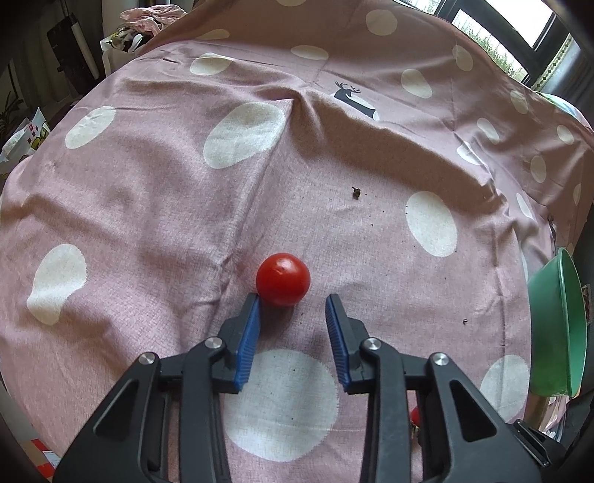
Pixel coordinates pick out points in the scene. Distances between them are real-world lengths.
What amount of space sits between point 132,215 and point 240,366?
0.418 feet

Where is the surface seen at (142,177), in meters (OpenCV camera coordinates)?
(-0.119, -0.049, 0.141)

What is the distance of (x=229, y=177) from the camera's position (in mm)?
127

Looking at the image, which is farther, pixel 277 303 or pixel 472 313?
pixel 472 313

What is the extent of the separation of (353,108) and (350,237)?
0.419 ft

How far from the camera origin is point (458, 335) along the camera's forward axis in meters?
0.141

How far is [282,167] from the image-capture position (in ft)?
0.518

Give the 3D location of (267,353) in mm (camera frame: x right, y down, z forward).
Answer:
(-16, 61, 114)

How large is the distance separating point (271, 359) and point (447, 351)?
132mm

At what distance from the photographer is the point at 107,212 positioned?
4.89 inches

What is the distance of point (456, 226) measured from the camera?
19.2cm

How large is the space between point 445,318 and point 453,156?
221 millimetres

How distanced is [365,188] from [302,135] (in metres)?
0.068

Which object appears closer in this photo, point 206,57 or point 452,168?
point 452,168

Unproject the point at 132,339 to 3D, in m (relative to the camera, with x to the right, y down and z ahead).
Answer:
(-0.075, 0.045, 0.077)

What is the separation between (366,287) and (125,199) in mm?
183

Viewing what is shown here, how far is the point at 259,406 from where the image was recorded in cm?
9.9

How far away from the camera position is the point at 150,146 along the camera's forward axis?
0.496 ft

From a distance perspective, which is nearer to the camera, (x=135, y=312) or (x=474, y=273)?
(x=135, y=312)

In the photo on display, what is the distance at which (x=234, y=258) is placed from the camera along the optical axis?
0.110 metres

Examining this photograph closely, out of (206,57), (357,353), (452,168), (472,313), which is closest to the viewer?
(357,353)

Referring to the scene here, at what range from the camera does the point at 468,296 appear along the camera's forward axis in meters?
0.158

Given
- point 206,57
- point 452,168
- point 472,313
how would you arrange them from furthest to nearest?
point 206,57
point 452,168
point 472,313
